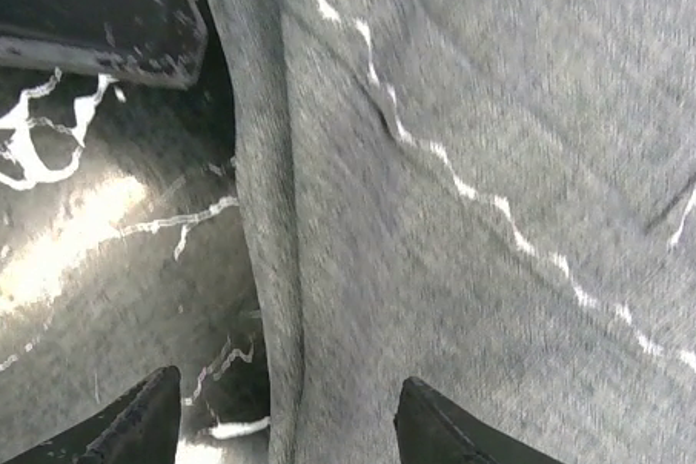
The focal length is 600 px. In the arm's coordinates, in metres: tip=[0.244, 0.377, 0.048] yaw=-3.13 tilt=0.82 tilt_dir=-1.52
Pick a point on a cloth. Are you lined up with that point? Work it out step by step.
Cloth: at (506, 137)
Going straight down, the gripper lands at: (286, 375)
Offset right in the picture ~ 0.065 m
Offset up in the picture ~ 0.068 m
Picture right, in the arm's axes = (cos(yaw), sin(yaw)) = (cos(-3.13), sin(-3.13)) = (-1.000, -0.012)
Picture up, in the arm's axes = (-sin(yaw), cos(yaw)) = (0.012, -1.000)
Move = offset right * picture right + offset up * picture up = 0.065 * (-1.000, -0.012) + 0.068 * (0.012, -1.000) = (-0.064, -0.069) m
New position = tip + move = (0.244, 0.377) + (-0.064, -0.069) = (0.180, 0.308) m
Distance to move = sqrt((-0.064)**2 + (-0.069)**2) = 0.094 m
Lined up (within 0.02 m)? 0.094 >= 0.02, so no
